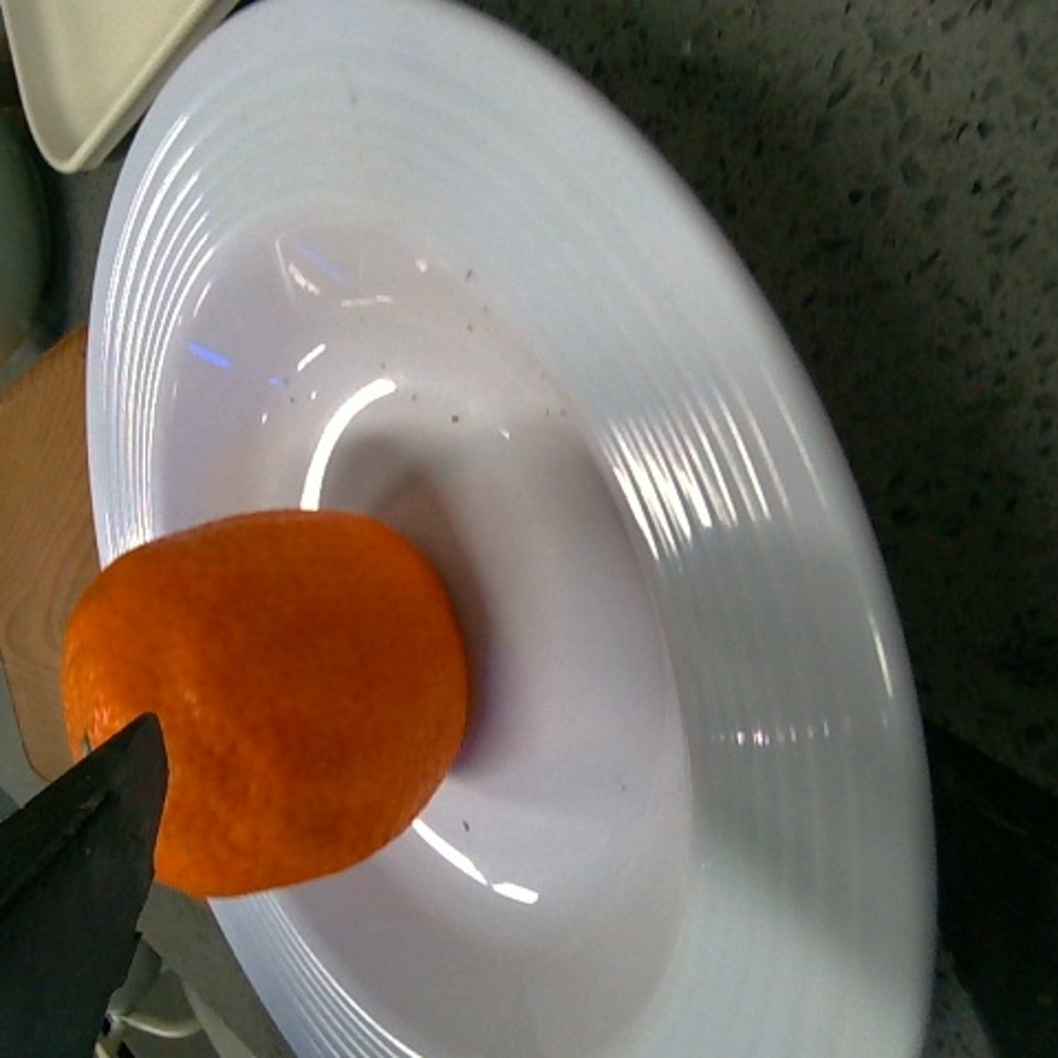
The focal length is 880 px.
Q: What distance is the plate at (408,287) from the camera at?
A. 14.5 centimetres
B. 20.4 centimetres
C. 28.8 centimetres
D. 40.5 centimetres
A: A. 14.5 centimetres
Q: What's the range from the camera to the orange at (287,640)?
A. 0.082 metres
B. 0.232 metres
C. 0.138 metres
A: C. 0.138 metres
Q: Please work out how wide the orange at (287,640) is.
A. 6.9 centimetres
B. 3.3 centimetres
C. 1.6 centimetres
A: A. 6.9 centimetres
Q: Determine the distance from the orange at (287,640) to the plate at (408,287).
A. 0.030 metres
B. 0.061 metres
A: B. 0.061 metres
